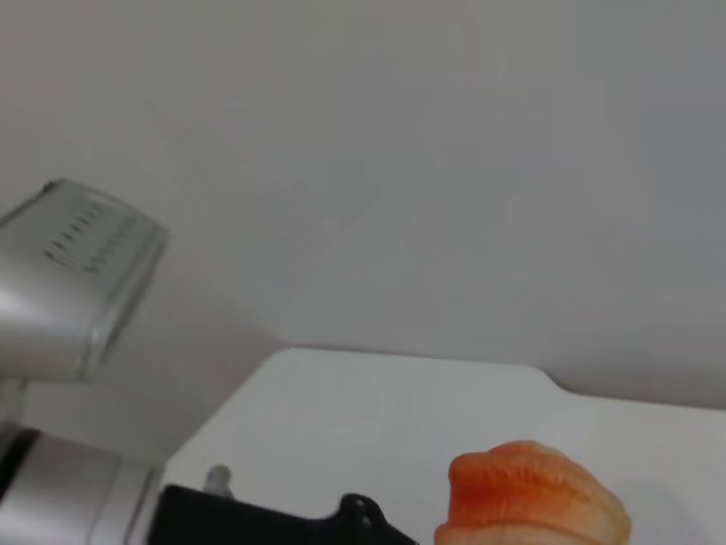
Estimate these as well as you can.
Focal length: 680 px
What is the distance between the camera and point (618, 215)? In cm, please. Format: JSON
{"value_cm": 41}
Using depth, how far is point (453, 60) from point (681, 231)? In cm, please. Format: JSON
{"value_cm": 16}
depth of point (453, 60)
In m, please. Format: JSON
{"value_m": 0.40}
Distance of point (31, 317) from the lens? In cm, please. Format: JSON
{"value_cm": 19}
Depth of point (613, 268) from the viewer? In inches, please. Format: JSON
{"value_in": 17}
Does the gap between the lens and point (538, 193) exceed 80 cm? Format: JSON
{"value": false}
